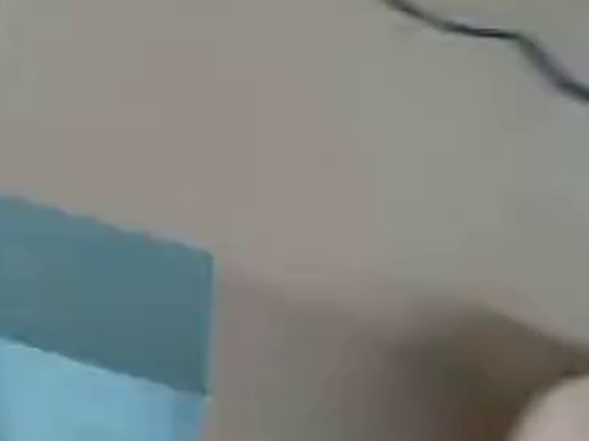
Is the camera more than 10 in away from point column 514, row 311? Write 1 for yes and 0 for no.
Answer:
1
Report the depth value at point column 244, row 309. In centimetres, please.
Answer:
46.5 cm
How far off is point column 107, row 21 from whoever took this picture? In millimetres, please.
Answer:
433 mm
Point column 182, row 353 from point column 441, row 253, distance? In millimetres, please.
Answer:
347 mm
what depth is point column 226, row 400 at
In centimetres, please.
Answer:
46.9 cm
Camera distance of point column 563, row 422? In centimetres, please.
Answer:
45.3 cm
